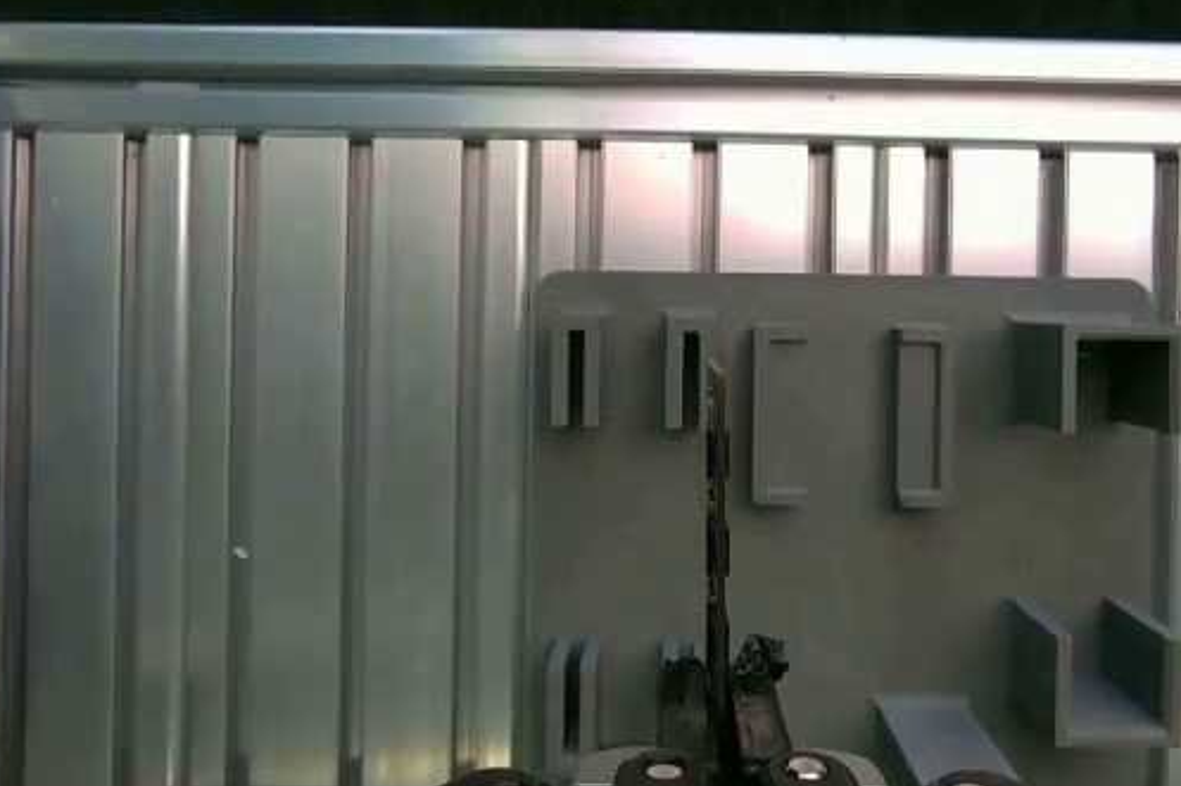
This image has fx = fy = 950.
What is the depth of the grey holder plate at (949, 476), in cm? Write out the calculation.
Physical size ≈ 20.9 cm
Edges: (531, 535), (1151, 551)
Size in pixels = √((1151 - 531)² + (551 - 535)²) = 620 px
Distance from the camera = focal length · physical size / size in pixels = 950 · 20.9 / 620 = 32.0 cm
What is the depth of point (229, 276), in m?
0.322
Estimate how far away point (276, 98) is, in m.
0.322
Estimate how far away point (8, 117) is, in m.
0.321
